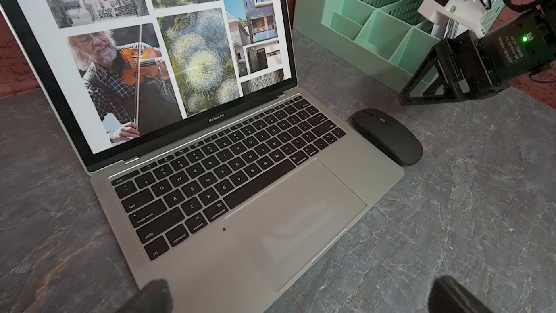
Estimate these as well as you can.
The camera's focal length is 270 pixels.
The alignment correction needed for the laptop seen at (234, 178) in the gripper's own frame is 7.6 cm to the left and 9.4 cm down.
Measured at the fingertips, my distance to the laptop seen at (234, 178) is 23.3 cm.
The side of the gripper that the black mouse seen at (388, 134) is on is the right.
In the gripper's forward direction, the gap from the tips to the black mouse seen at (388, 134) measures 29.9 cm.
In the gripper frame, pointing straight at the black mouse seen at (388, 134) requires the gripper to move down.
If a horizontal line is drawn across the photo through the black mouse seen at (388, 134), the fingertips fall below it.
